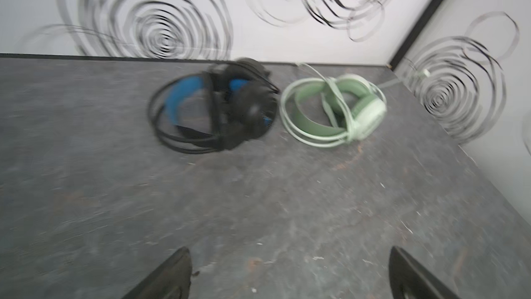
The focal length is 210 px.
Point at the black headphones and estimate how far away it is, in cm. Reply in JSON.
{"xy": [240, 89], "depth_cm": 35.2}
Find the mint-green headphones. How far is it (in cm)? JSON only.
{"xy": [362, 118], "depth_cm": 42.9}
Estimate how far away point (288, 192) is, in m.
0.37
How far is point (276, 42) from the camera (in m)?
0.59
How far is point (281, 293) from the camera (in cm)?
28.0
